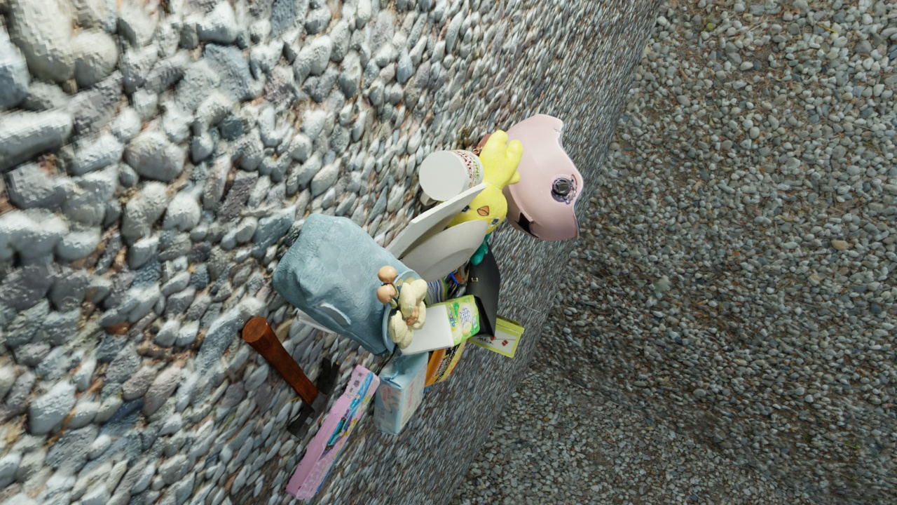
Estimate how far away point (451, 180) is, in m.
0.970
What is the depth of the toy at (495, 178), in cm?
110.4
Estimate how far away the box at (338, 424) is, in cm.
111.0
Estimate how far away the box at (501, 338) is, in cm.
160.6
